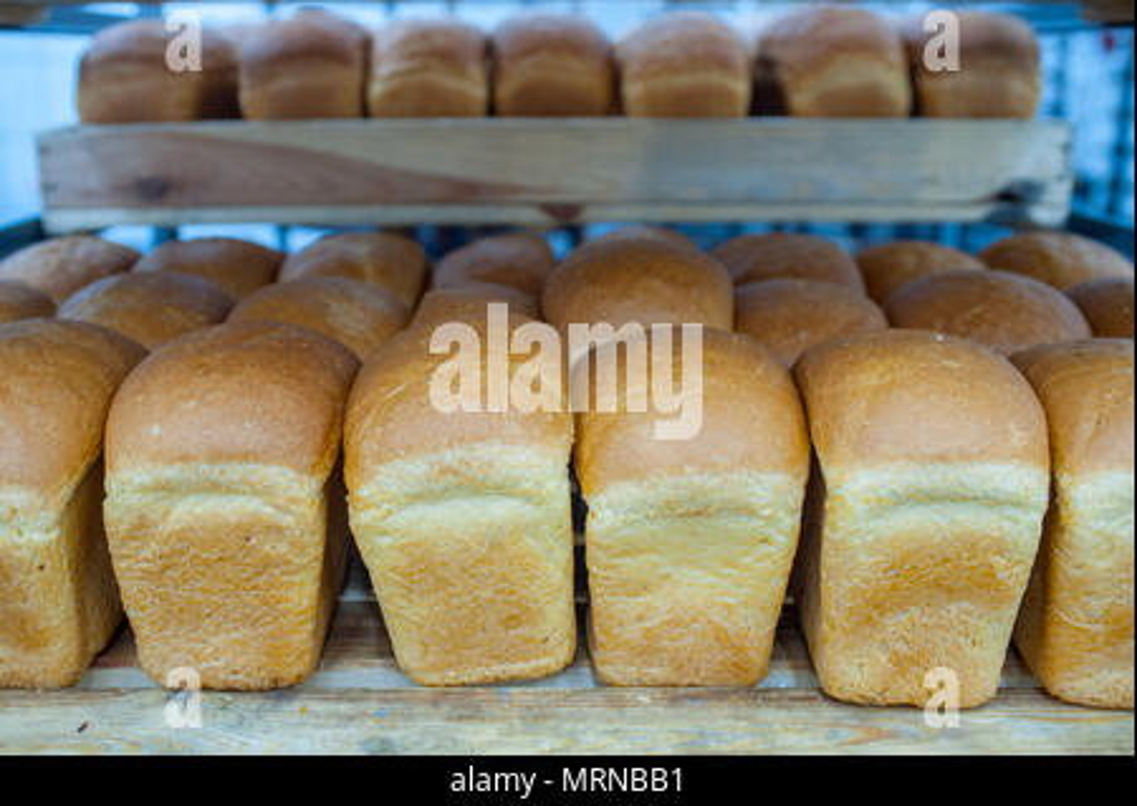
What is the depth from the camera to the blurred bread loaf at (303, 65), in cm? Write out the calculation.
Edge pixels: (239, 65), (367, 65)
True span parallel to the image plane ≈ 7.8 cm
Span in the image = 367 - 239 = 128 px
Focal length ≈ 1800 px
Distance = focal length * true span / span in the image = 1800 * 7.8 / 128 = 109.7 cm
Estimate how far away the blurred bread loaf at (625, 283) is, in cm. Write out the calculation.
Edge pixels: (543, 286), (733, 287)
True span parallel to the image plane ≈ 9.2 cm
Span in the image = sqrt((733 - 543)^2 + (287 - 286)^2) = 190 px
Distance = focal length * true span / span in the image = 1800 * 9.2 / 190 = 87.2 cm
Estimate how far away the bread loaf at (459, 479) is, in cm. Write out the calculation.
Edge pixels: (454, 320), (463, 686)
True span parallel to the image plane ≈ 15.3 cm
Span in the image = sqrt((463 - 454)^2 + (686 - 320)^2) = 366 px
Distance = focal length * true span / span in the image = 1800 * 15.3 / 366 = 75.2 cm
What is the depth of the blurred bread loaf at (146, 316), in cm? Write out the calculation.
Edge pixels: (57, 312), (230, 311)
True span parallel to the image plane ≈ 8.7 cm
Span in the image = sqrt((230 - 57)^2 + (312 - 311)^2) = 173 px
Distance = focal length * true span / span in the image = 1800 * 8.7 / 173 = 90.5 cm
